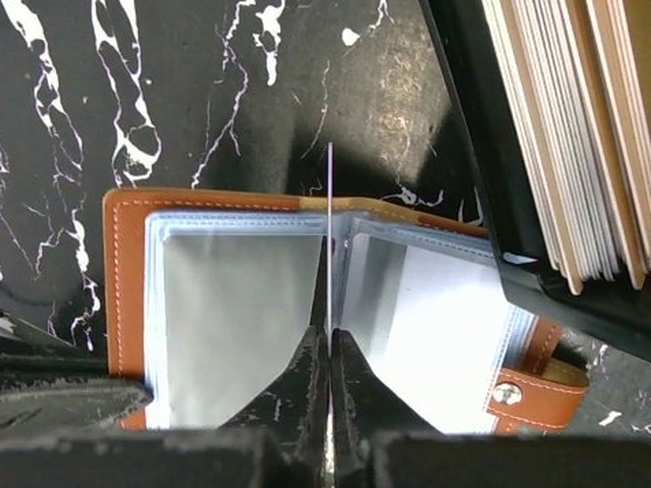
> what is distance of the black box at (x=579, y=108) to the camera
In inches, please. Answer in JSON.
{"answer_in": 4.4}
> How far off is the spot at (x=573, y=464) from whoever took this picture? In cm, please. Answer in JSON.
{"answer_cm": 3.2}
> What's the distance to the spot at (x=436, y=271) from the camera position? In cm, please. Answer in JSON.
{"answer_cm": 18.8}
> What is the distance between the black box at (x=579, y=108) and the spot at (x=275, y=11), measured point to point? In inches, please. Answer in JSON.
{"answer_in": 4.8}
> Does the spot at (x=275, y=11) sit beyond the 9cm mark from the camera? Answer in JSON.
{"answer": true}
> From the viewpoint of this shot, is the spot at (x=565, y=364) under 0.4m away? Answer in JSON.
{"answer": true}
